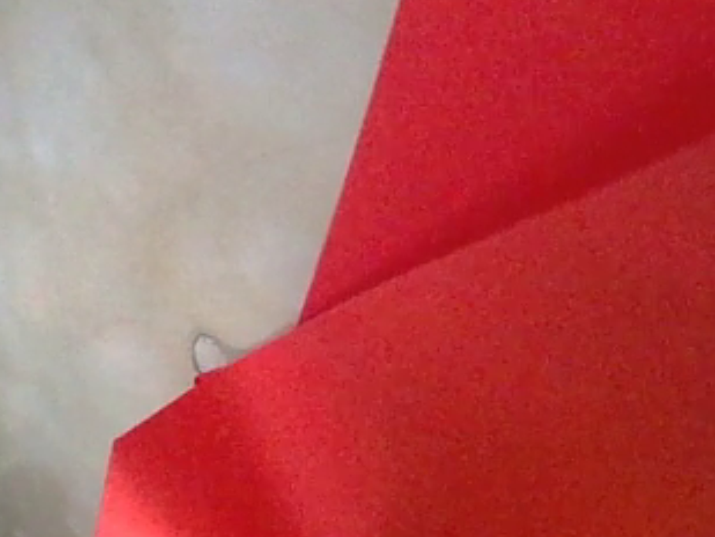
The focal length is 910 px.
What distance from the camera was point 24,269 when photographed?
0.112 metres

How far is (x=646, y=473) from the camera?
0.066 m

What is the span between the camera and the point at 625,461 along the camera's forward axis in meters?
0.067

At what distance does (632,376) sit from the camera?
6.4 cm

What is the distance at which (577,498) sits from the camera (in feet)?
0.229

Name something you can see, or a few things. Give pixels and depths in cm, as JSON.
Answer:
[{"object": "red paper", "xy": [655, 429], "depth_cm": 6.4}]

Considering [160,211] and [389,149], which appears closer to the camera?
[389,149]

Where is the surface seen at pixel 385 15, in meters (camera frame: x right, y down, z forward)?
(0.002, -0.019, 0.071)

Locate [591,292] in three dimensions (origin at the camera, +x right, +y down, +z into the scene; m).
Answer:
(0.017, 0.002, 0.064)

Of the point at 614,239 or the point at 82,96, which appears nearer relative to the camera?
the point at 614,239

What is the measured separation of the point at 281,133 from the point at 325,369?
0.069 feet

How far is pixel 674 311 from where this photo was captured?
61 mm

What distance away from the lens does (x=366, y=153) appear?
0.074m

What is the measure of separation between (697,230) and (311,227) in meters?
0.035

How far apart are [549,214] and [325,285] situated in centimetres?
2.4

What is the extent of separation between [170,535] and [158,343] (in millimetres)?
21

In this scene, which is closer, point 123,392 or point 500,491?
point 500,491

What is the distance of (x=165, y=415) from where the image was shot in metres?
0.095
